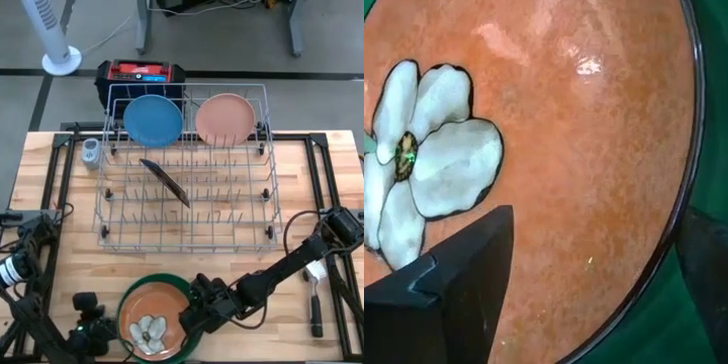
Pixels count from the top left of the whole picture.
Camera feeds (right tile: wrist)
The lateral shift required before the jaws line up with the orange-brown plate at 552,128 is 0.7 in left.
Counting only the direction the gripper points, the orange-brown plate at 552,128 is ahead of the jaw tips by 2.2 in.
